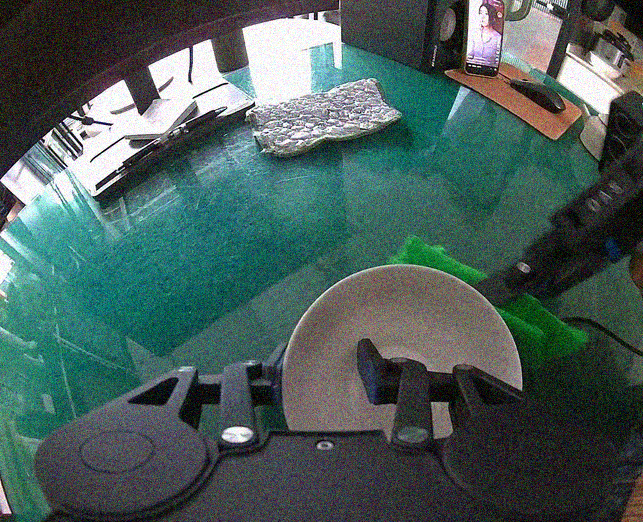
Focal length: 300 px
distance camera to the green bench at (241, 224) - 228 millimetres.
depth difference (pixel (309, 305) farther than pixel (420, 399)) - 123 millimetres.
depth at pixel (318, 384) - 119 millimetres.
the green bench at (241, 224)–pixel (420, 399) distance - 196 millimetres.
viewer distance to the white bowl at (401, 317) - 139 millimetres.
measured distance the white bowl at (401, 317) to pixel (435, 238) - 103 millimetres.
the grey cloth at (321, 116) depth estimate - 286 millimetres.
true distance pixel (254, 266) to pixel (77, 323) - 172 millimetres.
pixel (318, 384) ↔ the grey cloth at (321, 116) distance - 273 millimetres.
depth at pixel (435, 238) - 217 millimetres.
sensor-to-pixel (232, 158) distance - 269 millimetres.
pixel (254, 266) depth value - 210 millimetres.
